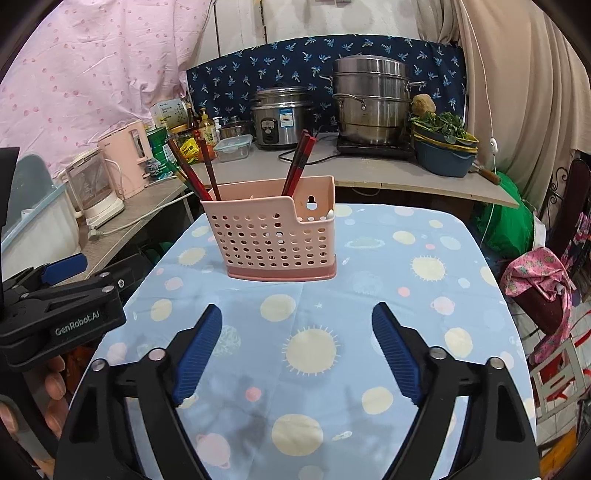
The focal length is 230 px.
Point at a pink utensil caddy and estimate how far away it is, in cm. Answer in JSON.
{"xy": [269, 237], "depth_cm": 31.6}
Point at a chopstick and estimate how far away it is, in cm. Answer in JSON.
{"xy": [200, 190], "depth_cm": 29.1}
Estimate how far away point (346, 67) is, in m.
0.558
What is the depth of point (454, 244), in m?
0.384
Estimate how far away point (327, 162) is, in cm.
69.7
